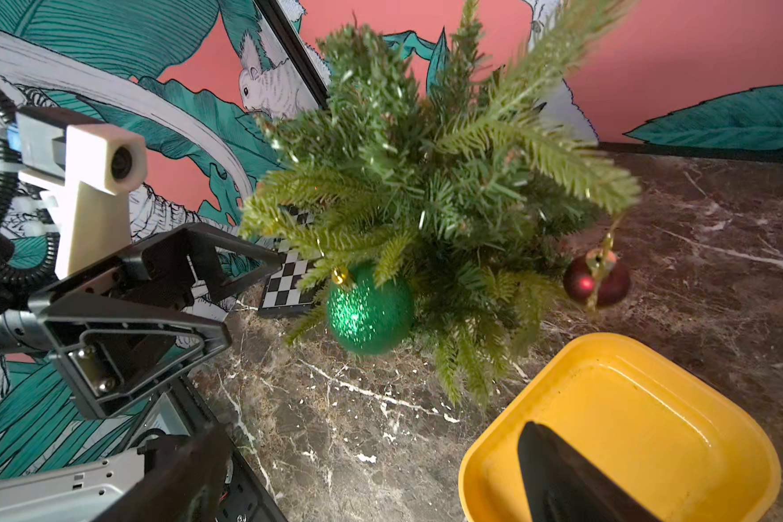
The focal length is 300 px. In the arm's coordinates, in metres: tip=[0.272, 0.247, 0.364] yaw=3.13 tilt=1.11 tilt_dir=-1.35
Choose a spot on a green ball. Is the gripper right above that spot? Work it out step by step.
Green ball: at (370, 313)
Going straight down, the gripper lands at: (492, 480)
Offset right in the image ≈ -0.019 m
Offset up in the image ≈ 0.067 m
Image right, in the arm's axes = (cos(yaw), sin(yaw)) = (cos(3.13), sin(3.13)) = (-1.000, 0.012)
Image up, in the arm's axes = (-sin(yaw), cos(yaw)) = (-0.012, -1.000)
Move = offset right * image right + offset up * image up = -0.019 * (-1.000, 0.012) + 0.067 * (-0.012, -1.000) = (0.018, -0.067) m
Goal = tip + move = (0.272, 0.247) + (0.018, -0.067) = (0.290, 0.180) m
Length of the move = sqrt(0.018^2 + (-0.067)^2) = 0.069 m
Lined up (within 0.02 m)? 0.069 >= 0.02, so no
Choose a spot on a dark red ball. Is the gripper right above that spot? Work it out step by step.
Dark red ball: at (616, 282)
Going straight down, the gripper lands at: (492, 480)
Offset right in the image ≈ 0.099 m
Offset up in the image ≈ 0.063 m
Image right, in the arm's axes = (cos(yaw), sin(yaw)) = (cos(3.13), sin(3.13)) = (-1.000, 0.012)
Image up, in the arm's axes = (-sin(yaw), cos(yaw)) = (-0.012, -1.000)
Move = offset right * image right + offset up * image up = 0.099 * (-1.000, 0.012) + 0.063 * (-0.012, -1.000) = (-0.100, -0.062) m
Goal = tip + move = (0.272, 0.247) + (-0.100, -0.062) = (0.172, 0.185) m
Length of the move = sqrt((-0.100)^2 + (-0.062)^2) = 0.118 m
Lined up (within 0.02 m)? 0.118 >= 0.02, so no
